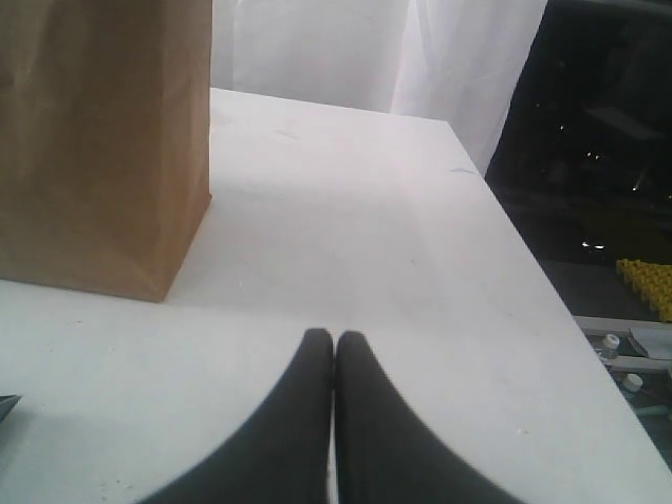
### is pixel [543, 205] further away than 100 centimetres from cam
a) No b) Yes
b

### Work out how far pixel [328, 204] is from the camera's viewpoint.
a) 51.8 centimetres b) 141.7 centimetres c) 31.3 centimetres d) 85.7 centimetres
a

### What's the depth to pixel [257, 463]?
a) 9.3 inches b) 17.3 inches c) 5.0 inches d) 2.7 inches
d

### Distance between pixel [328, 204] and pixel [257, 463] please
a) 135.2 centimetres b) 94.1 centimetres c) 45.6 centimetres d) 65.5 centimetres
c

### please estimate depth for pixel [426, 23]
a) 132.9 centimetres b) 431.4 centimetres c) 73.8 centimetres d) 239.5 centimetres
c

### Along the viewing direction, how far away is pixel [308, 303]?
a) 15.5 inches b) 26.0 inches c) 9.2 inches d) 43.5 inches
a

